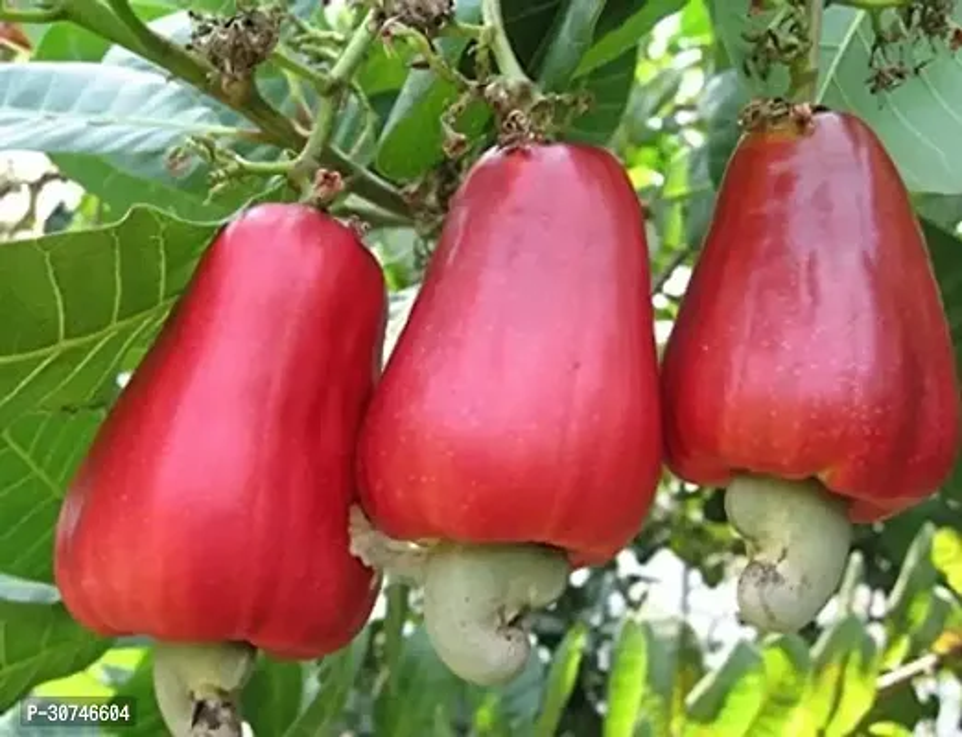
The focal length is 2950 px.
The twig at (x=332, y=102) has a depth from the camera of 63 centimeters.
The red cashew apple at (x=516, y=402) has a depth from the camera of 56 centimeters.
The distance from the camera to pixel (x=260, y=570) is 58 centimeters.
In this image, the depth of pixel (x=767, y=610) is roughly 57 centimeters.
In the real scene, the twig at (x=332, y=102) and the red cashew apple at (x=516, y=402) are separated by 10 centimeters, point to point.
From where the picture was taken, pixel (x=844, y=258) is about 59 centimeters away.
